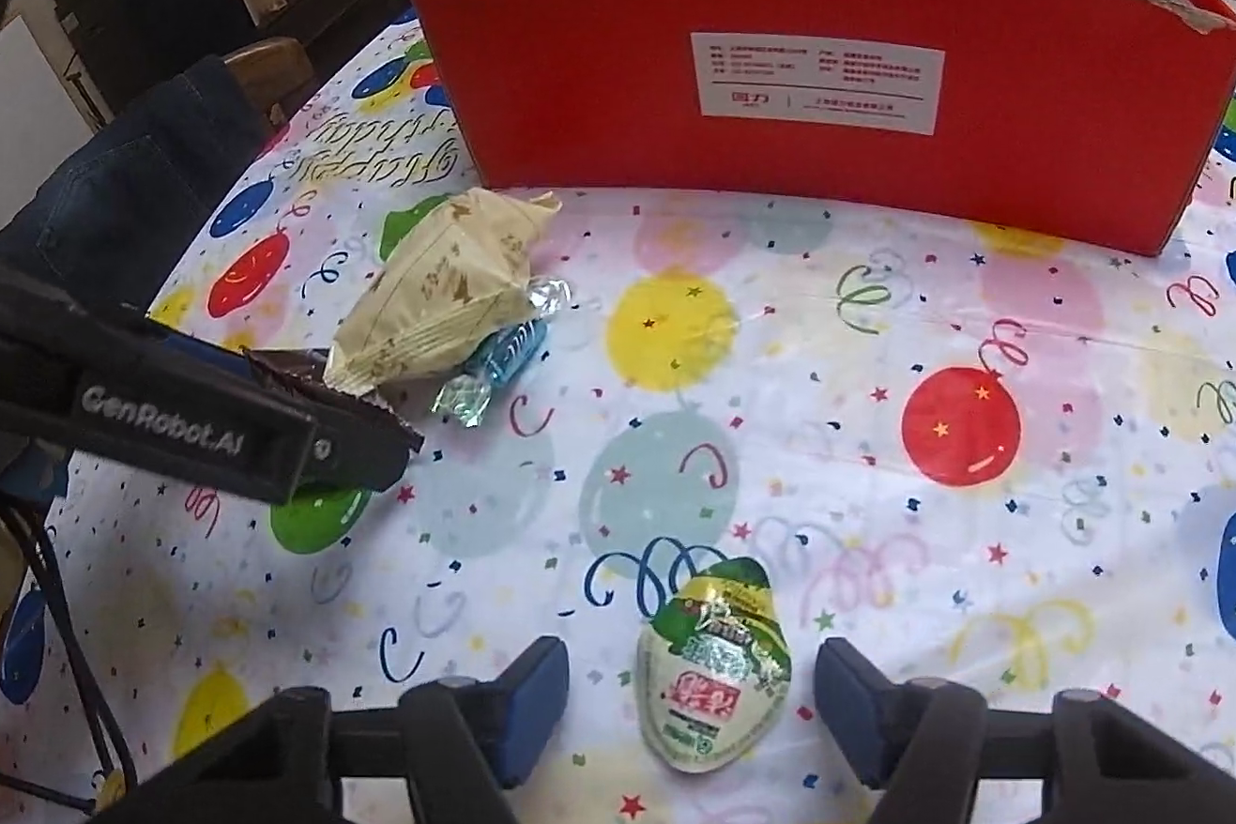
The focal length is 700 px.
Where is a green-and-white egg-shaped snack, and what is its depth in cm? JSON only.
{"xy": [715, 677], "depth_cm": 15.2}
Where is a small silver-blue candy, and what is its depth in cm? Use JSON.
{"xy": [494, 367], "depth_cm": 20.3}
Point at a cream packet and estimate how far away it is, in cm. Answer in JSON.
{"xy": [438, 300], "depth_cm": 17.9}
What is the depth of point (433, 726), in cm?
8.3
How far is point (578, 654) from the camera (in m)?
0.176
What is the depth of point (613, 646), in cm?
17.6
